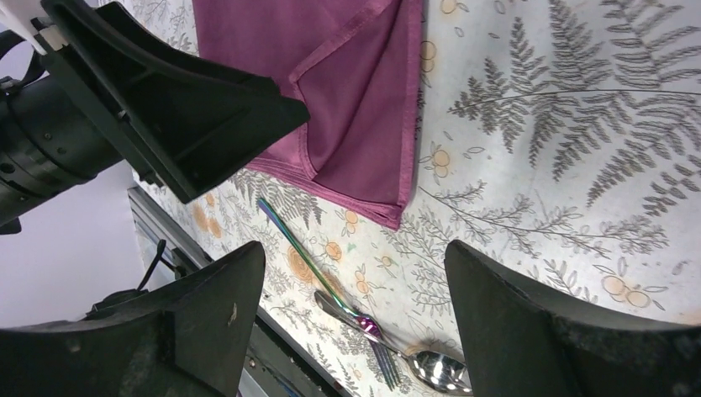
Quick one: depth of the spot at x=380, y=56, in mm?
The spot at x=380, y=56 sits 218mm from the camera.

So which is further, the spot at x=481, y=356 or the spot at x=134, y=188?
When the spot at x=481, y=356 and the spot at x=134, y=188 are compared by camera distance, the farther is the spot at x=134, y=188.

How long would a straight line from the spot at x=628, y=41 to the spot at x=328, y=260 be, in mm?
The segment joining the spot at x=628, y=41 and the spot at x=328, y=260 has a length of 249mm.

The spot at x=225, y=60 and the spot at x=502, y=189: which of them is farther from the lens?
Between the spot at x=225, y=60 and the spot at x=502, y=189, the one lying at greater depth is the spot at x=225, y=60.

